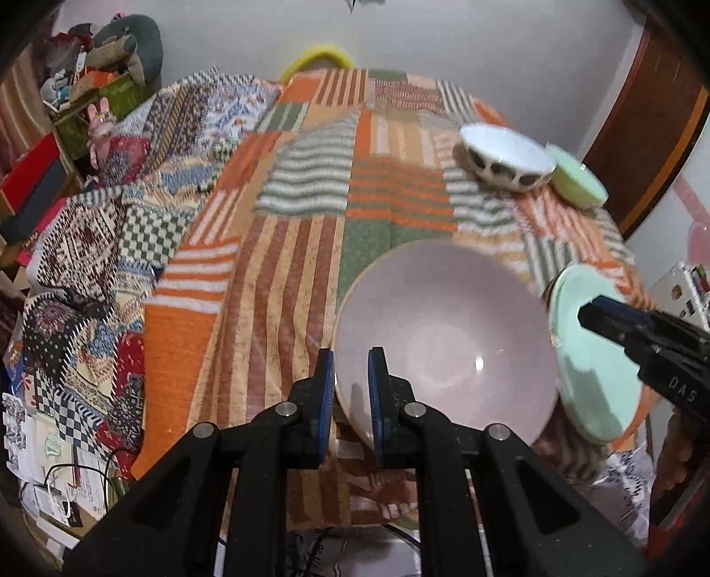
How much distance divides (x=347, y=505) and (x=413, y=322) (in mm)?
129

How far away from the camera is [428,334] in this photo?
0.538 feet

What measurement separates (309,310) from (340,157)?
205mm

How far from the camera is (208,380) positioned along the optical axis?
0.18 m

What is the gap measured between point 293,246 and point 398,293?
11.8 centimetres

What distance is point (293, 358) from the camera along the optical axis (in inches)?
7.10

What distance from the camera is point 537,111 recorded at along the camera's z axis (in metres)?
1.30

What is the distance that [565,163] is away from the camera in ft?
1.19

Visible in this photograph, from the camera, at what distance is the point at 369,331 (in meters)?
0.16

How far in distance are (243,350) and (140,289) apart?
33.0 centimetres

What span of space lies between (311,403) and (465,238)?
23.4 cm

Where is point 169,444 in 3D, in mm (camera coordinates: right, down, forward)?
(-140, 117, 146)

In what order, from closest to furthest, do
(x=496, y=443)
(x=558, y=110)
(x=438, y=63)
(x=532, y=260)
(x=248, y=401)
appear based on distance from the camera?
1. (x=496, y=443)
2. (x=248, y=401)
3. (x=532, y=260)
4. (x=438, y=63)
5. (x=558, y=110)

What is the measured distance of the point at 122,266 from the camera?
1.134 ft

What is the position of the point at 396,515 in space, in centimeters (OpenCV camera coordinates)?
(2.7, 14.9, 13.3)

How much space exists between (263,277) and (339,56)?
56.09 inches

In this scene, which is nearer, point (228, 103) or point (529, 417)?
point (529, 417)

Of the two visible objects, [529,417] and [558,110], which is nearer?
[529,417]

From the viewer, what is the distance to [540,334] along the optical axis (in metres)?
0.14

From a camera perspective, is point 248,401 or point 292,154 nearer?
point 248,401

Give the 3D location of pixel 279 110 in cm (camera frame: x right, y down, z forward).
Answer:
(-16.4, -38.6, 48.6)

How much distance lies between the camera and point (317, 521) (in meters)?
0.13

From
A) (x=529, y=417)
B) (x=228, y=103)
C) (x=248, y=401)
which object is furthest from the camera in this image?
(x=228, y=103)
